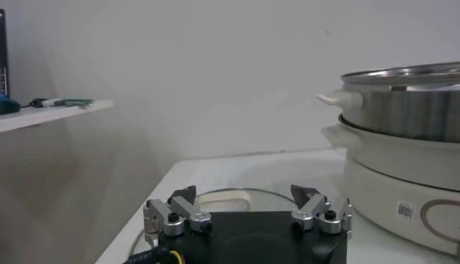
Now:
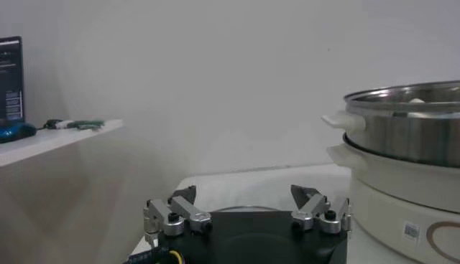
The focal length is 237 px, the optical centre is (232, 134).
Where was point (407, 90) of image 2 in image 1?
[407, 71]
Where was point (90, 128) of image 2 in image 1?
[77, 105]
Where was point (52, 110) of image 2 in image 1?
[39, 89]
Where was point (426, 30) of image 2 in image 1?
[428, 13]
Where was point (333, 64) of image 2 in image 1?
[331, 47]
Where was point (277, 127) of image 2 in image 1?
[272, 111]
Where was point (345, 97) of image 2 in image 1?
[342, 77]
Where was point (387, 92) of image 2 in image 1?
[386, 73]
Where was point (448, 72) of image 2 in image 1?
[448, 58]
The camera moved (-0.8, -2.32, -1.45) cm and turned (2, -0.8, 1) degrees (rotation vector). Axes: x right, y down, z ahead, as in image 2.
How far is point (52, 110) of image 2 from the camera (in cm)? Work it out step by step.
Same point in image 1: (39, 89)
Lens distortion: small
Corrected for the turn = (39, 89) rotated by (-2, 0.8, -1) degrees = (45, 101)
Shift in y = 101 - 110 = -9 px, too small to triangulate
Estimated depth ≈ 73.2 cm
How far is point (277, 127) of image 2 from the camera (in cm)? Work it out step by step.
Same point in image 1: (272, 111)
Lens distortion: small
Corrected for the turn = (272, 111) rotated by (-2, 0.8, -1) degrees = (275, 119)
Shift in y = 119 - 127 = -8 px, too small to triangulate
Estimated depth ≈ 69.6 cm
